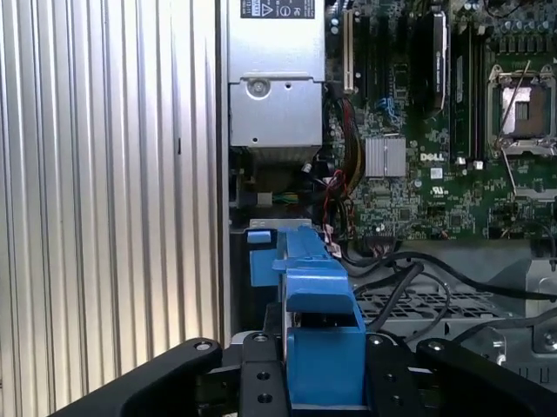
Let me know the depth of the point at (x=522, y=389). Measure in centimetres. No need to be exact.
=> 9 cm
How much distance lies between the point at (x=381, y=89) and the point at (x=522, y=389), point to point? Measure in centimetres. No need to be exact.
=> 34 cm
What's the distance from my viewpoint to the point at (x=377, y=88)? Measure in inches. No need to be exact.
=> 15 in
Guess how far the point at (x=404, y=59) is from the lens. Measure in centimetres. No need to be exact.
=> 37 cm
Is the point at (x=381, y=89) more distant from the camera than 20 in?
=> no
